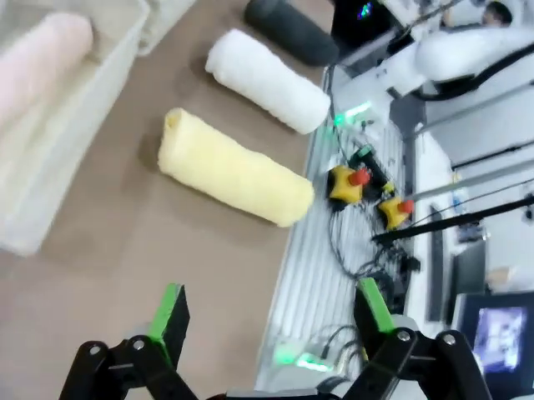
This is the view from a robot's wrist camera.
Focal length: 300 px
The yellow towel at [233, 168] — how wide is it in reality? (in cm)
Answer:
Just about 7.4 centimetres.
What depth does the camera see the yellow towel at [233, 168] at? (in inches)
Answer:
The depth is 14.1 inches.
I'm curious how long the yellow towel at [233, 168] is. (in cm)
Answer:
It's 21.4 centimetres long.
